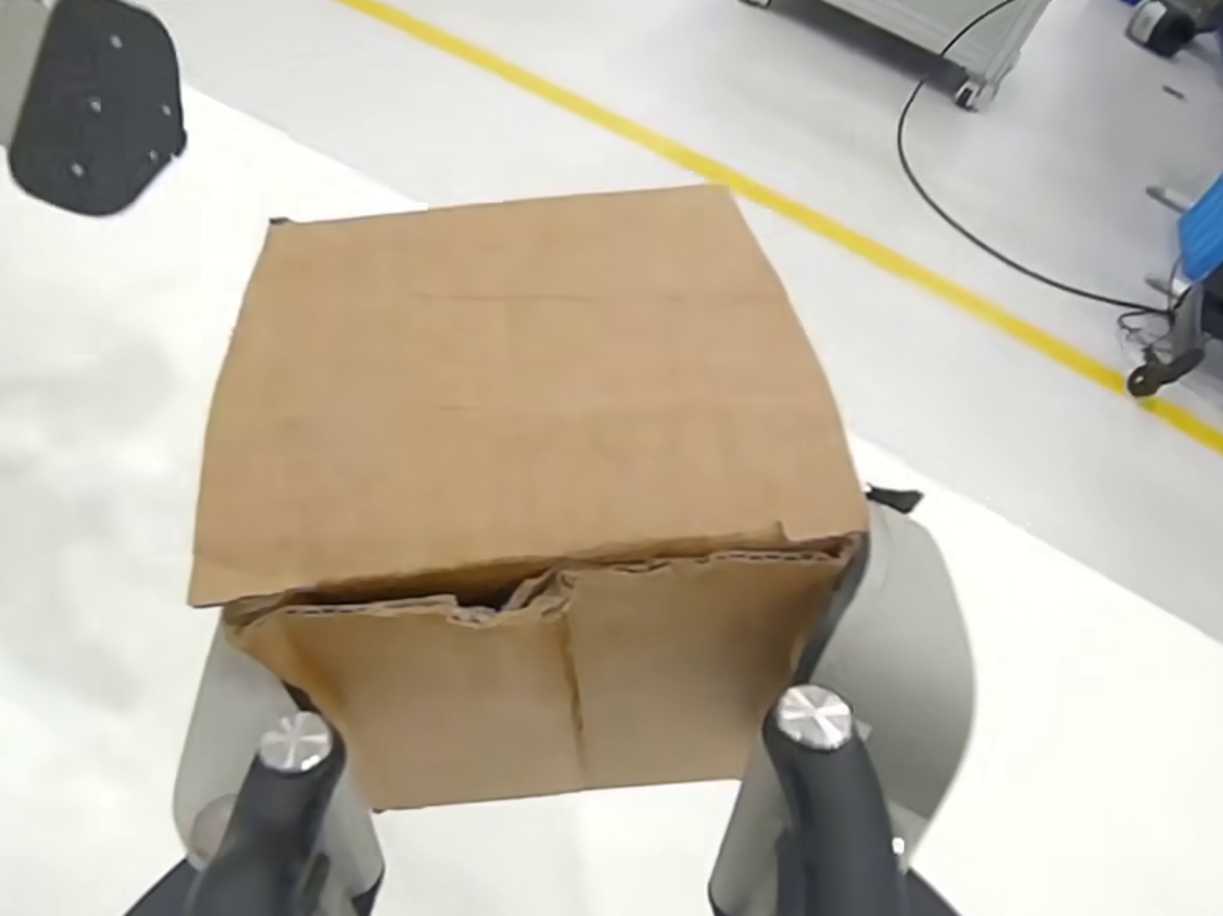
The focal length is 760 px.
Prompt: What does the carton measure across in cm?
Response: 8.3 centimetres

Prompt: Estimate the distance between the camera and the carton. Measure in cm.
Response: 9.7 centimetres

